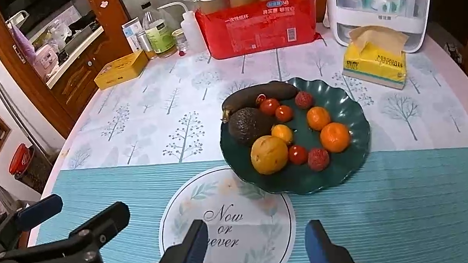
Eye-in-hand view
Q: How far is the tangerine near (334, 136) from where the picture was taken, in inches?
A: 12.8
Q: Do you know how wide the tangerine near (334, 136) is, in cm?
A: 4.6
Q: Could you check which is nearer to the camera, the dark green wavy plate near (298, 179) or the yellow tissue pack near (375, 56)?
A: dark green wavy plate
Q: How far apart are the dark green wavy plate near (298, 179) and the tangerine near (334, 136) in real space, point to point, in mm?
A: 82
